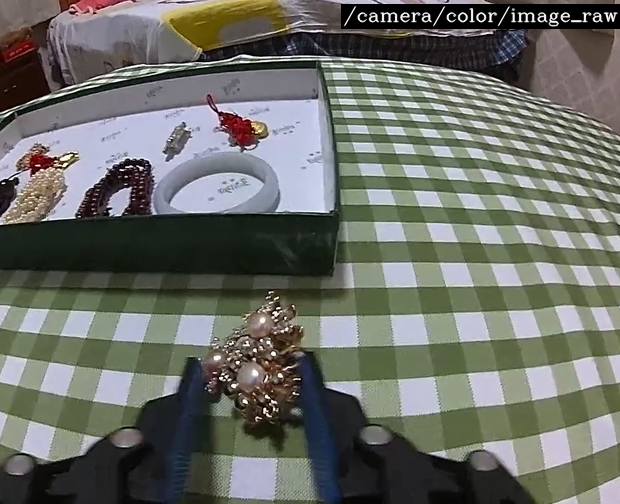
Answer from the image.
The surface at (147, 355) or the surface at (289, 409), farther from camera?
The surface at (147, 355).

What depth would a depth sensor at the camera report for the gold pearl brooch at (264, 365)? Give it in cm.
Around 11.2 cm.

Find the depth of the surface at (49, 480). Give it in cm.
Around 5.1 cm.

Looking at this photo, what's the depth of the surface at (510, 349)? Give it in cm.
Around 13.4 cm.

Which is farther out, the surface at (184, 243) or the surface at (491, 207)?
The surface at (491, 207).

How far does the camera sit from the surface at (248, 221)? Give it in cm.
Around 13.6 cm.

